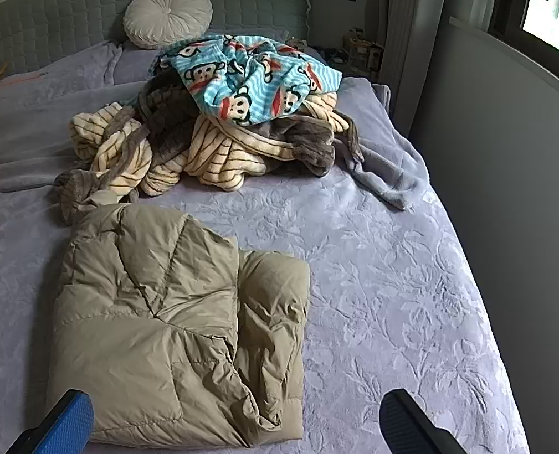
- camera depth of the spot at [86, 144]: 63.8 cm
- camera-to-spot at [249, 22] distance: 134.3 cm
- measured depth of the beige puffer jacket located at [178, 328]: 29.7 cm
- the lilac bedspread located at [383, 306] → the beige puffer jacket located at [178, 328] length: 28.5 cm
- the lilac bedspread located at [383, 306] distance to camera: 45.0 cm
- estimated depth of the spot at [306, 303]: 36.0 cm
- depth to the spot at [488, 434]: 30.7 cm
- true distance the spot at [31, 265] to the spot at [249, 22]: 136.2 cm
